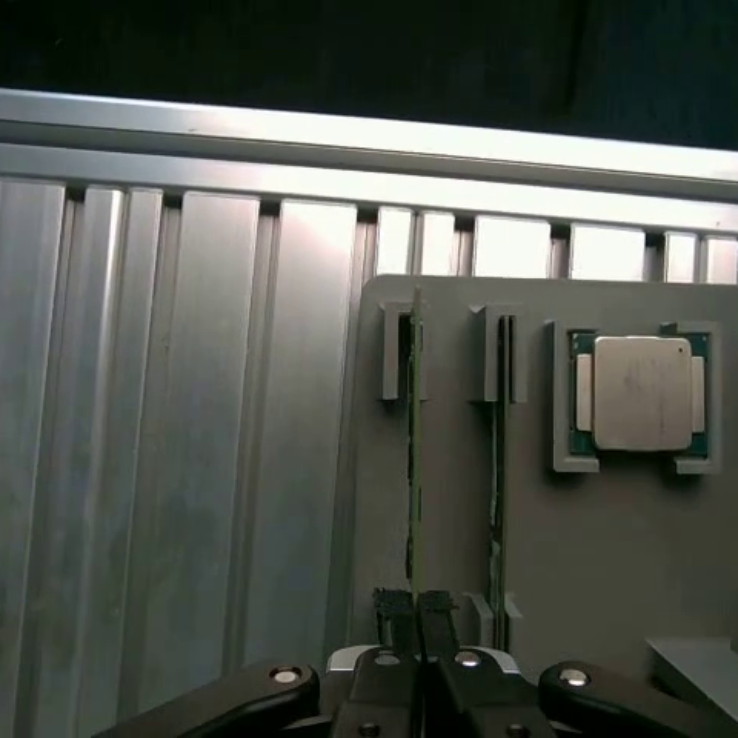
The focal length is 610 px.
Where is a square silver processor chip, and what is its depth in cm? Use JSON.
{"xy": [643, 385], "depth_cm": 22.4}
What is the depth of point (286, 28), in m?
1.116
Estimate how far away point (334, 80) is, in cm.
111.2
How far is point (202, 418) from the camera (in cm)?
24.2
